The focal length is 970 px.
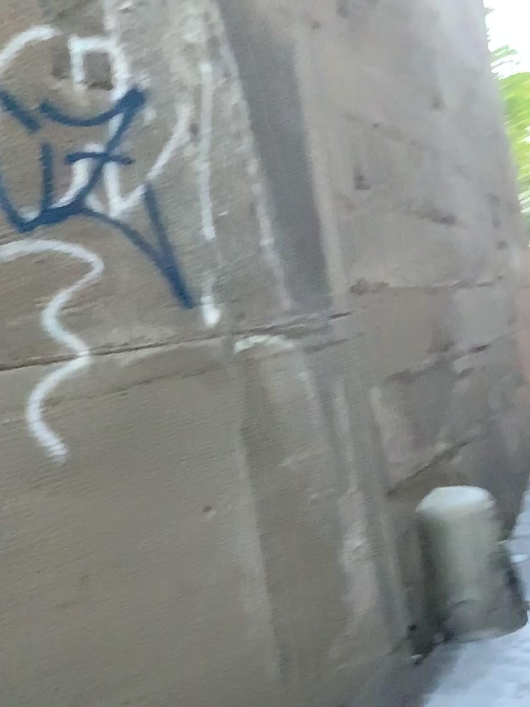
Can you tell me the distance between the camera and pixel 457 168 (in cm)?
418

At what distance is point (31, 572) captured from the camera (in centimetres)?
149

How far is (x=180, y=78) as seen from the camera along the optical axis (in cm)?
208

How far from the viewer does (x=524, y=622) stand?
326cm

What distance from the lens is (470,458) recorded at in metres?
3.78

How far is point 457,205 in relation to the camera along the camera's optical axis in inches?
160

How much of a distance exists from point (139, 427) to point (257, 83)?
3.44ft

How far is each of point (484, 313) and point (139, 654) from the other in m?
2.79

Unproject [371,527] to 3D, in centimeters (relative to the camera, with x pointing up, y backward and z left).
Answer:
(-47, -262, -28)

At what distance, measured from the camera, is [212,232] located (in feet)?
6.88

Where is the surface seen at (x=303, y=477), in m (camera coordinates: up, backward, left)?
(-0.29, -2.31, -0.09)

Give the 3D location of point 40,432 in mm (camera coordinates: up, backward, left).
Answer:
(-126, -1534, 360)

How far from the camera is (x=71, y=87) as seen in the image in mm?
1769

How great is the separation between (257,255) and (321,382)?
43 centimetres

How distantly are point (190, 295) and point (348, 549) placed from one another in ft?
3.05

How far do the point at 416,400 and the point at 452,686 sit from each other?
105 cm

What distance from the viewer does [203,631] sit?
189 centimetres
